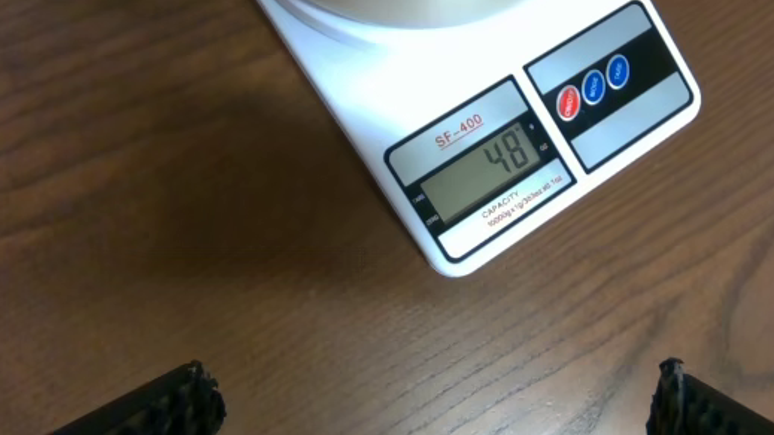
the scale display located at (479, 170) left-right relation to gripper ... right
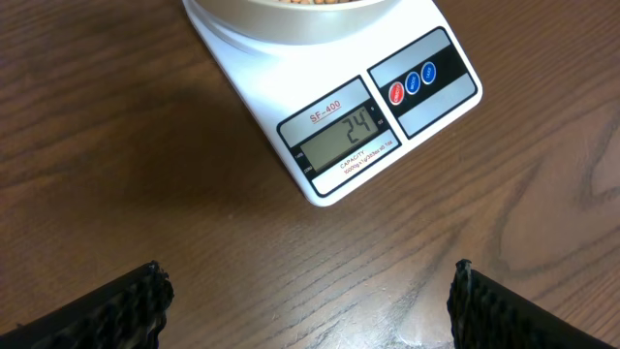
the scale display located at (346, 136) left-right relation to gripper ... right
